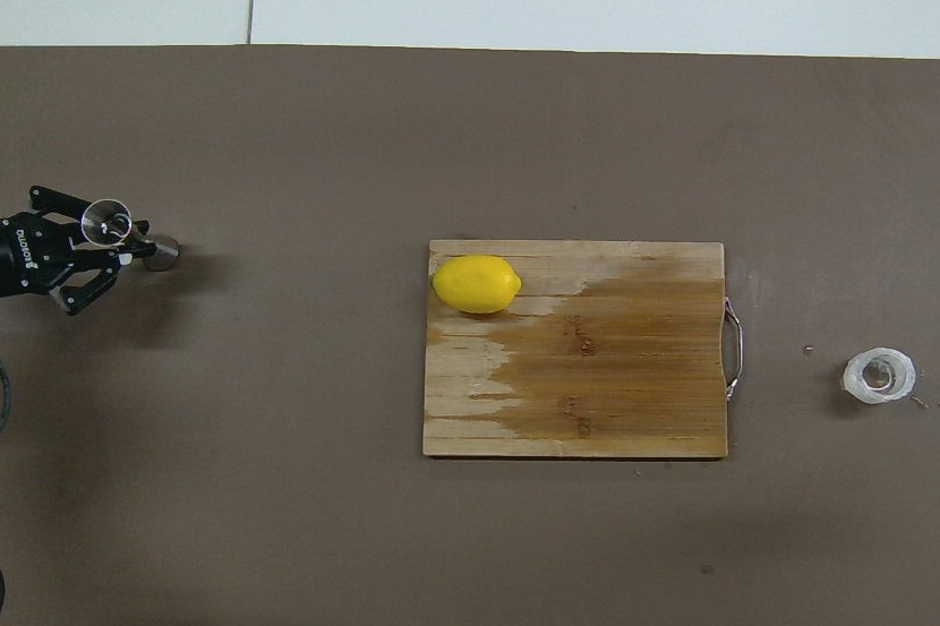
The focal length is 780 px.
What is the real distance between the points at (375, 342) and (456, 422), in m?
0.14
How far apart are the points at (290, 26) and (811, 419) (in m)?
0.77
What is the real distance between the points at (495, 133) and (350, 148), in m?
0.17
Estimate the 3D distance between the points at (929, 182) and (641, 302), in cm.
37.3
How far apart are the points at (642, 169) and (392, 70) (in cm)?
32.1
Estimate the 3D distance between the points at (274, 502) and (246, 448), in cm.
6.7
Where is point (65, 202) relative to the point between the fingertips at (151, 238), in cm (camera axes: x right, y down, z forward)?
-6.1, -3.0, -5.0
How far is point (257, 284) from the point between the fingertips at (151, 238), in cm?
11.7
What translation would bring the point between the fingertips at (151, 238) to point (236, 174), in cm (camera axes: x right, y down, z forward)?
6.9, -8.1, 5.3
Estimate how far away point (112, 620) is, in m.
0.82
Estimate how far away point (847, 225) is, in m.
0.90
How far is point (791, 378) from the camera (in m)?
0.88
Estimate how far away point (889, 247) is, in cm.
89.8
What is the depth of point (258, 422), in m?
0.86
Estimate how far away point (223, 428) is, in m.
0.86
